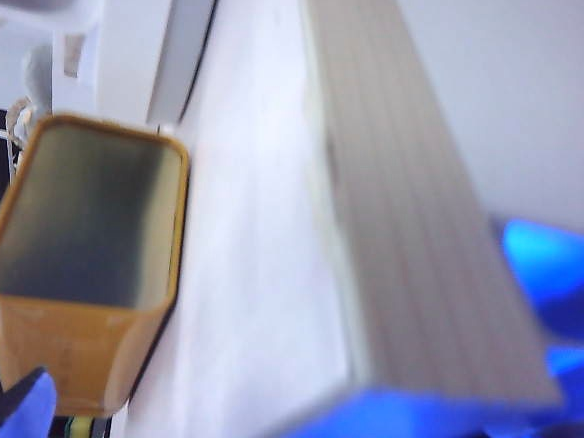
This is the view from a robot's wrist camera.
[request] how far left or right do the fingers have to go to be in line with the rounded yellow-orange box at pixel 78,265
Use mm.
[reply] left: 55
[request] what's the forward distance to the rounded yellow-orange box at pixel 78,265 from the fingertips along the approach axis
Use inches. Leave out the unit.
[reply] 2.1
